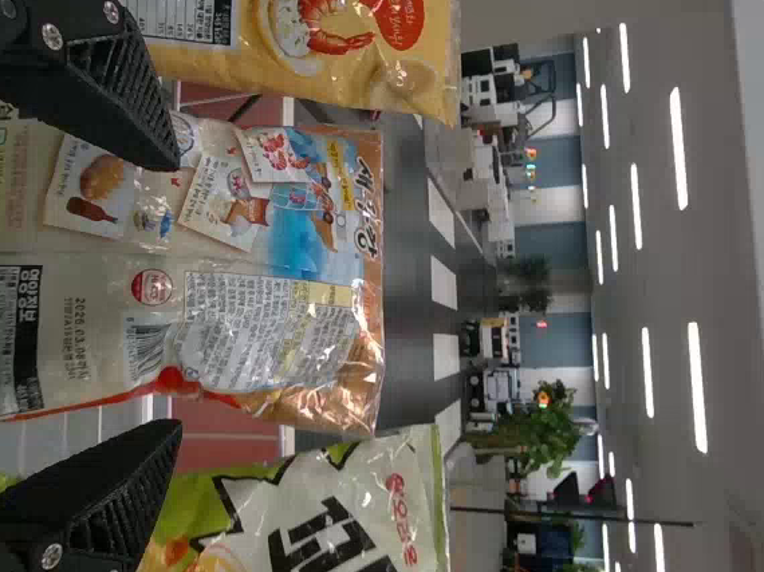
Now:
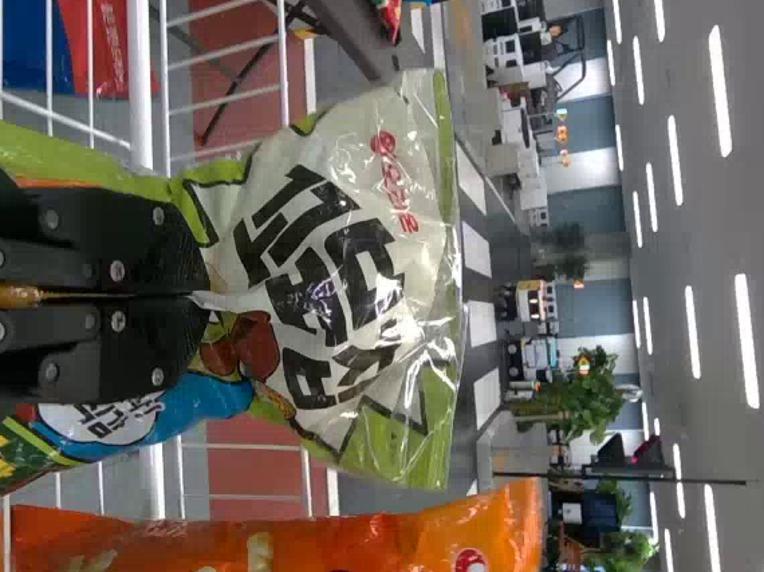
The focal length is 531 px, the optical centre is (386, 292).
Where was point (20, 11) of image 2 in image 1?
hidden
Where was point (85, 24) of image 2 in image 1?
hidden
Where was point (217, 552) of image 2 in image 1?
out of view
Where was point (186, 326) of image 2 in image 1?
out of view
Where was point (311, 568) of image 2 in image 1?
out of view
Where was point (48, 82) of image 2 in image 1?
hidden
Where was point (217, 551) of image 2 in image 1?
out of view
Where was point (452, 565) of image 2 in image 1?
out of view
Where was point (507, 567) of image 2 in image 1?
out of view
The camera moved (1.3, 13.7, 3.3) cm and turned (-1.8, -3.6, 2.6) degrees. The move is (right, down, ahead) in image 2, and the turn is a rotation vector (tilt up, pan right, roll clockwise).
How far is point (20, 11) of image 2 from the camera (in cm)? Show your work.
In image 1: hidden, so can't triangulate
Estimated depth ≈ 27.6 cm
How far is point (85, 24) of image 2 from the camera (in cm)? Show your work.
In image 1: hidden, so can't triangulate
Estimated depth ≈ 29.7 cm
